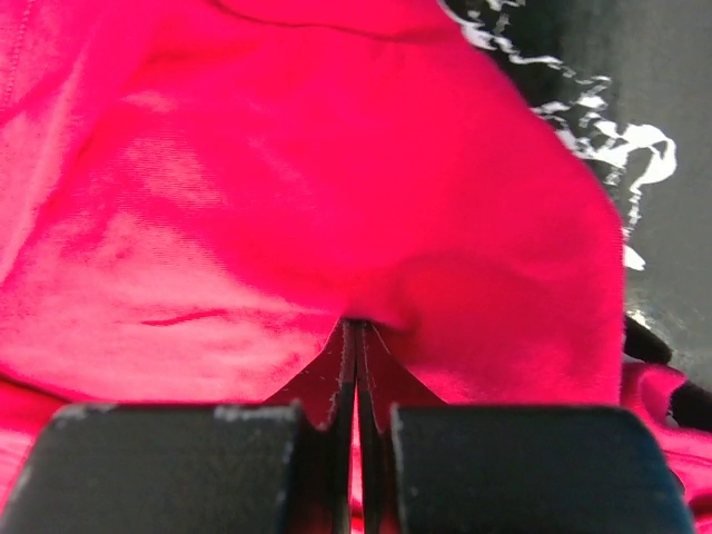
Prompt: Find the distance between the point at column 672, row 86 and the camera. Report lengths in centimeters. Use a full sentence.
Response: The range from the camera to the point at column 672, row 86 is 9.5 centimeters.

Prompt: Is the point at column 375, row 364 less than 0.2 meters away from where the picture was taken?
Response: Yep.

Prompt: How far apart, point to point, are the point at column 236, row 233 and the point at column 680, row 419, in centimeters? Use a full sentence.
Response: The vector from the point at column 236, row 233 to the point at column 680, row 419 has a length of 17.4 centimeters.

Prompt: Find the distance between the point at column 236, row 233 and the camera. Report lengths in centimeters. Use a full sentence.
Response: From the lens, the point at column 236, row 233 is about 12.3 centimeters away.

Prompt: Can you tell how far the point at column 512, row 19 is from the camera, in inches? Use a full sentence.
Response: The z-distance from the camera to the point at column 512, row 19 is 3.6 inches.

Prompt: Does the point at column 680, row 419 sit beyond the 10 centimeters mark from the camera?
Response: Yep.

